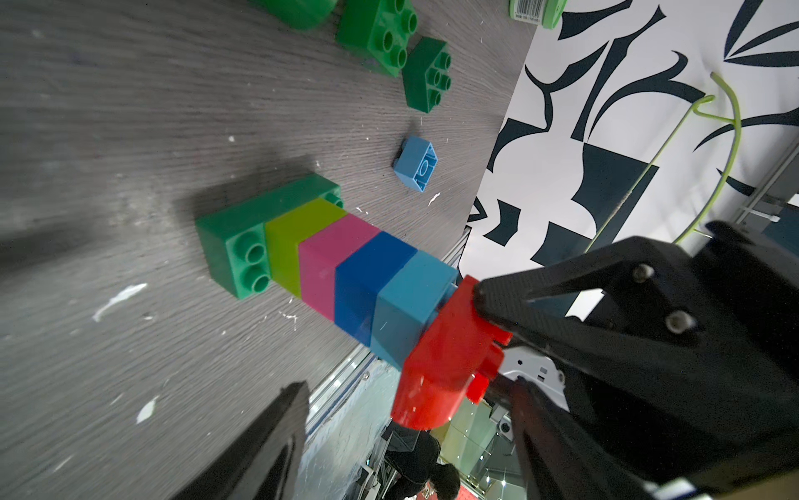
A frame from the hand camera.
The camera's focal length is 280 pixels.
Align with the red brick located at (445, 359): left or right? right
